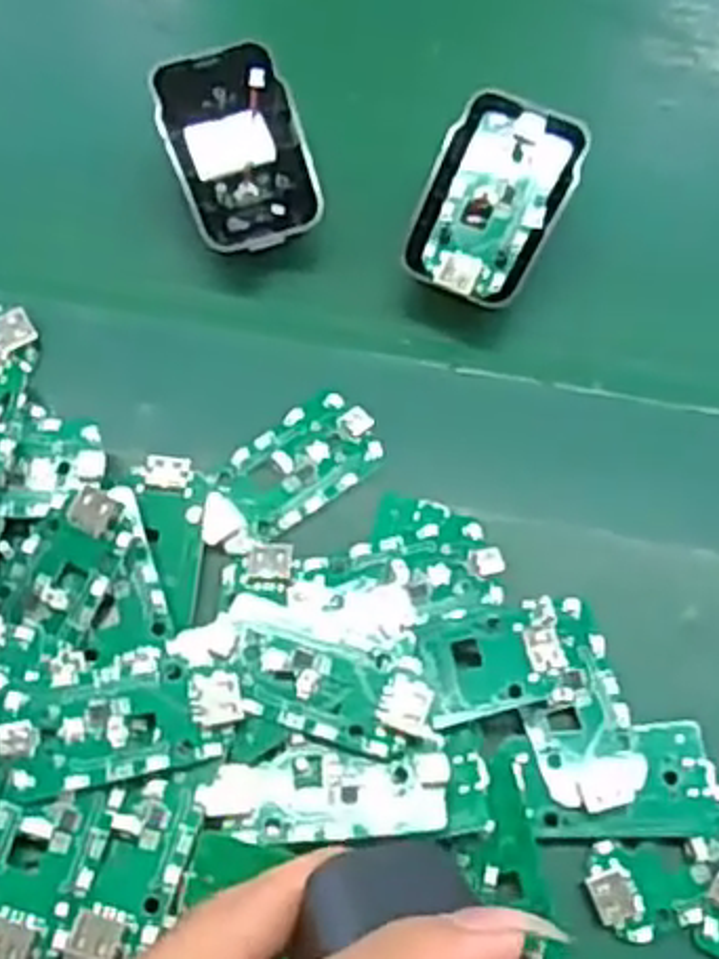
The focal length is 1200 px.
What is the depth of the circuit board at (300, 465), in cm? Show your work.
Endpoints: (237, 511), (370, 414)
Real size ≈ 5.2 cm
Size in pixels = √((370 - 237)² + (511 - 414)²) = 165 px
Distance from the camera = focal length · real size / size in pixels = 1200 · 5.2 / 165 = 37.8 cm
